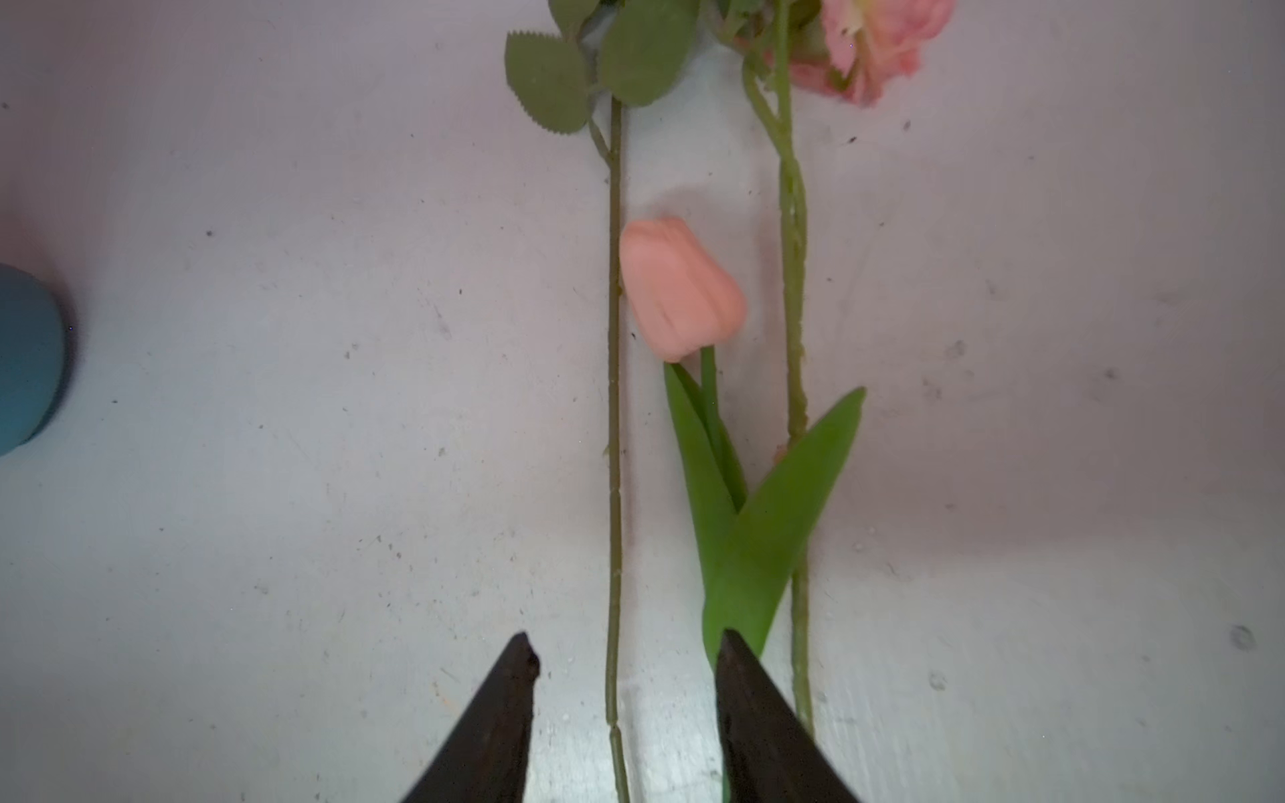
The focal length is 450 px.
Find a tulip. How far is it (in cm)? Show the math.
Location: (677, 289)
Edge pixels: (649, 219), (705, 346)
Span in pixels = sqrt((705 - 649)^2 + (346 - 219)^2) = 139 px
True span: about 4.3 cm
Distance from the camera = focal length * true span / span in pixels = 450 * 4.3 / 139 = 13.9 cm
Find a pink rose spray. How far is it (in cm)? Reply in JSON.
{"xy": [883, 48], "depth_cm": 14.4}
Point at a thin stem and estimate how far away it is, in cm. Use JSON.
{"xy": [613, 417], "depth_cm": 17.3}
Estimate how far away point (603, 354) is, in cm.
17.6
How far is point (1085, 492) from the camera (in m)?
0.14
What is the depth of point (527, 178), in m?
0.19
